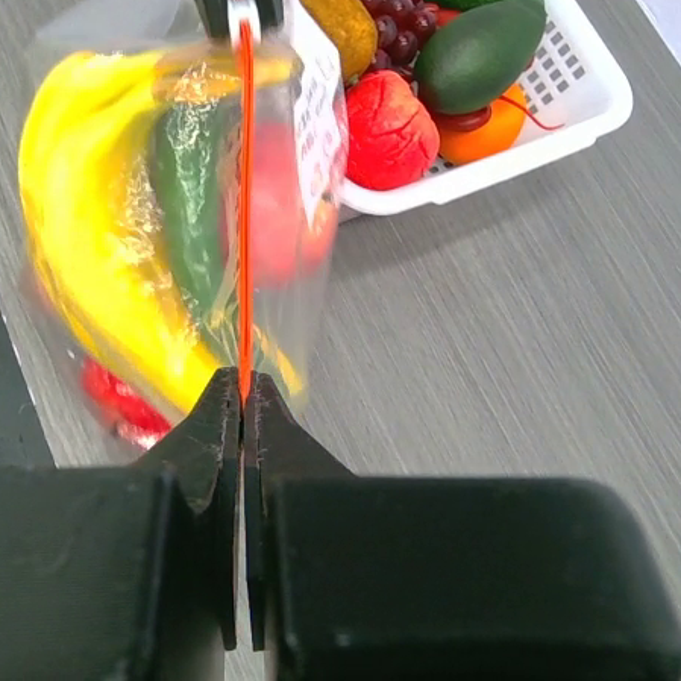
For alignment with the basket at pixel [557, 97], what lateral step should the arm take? 22.9 centimetres right, roughly.
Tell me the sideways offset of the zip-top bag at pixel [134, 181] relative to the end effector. 3.9 centimetres left.
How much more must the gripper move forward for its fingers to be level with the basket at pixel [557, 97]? 33.1 centimetres.
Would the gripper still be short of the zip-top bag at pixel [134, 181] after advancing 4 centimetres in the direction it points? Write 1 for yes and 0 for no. 1
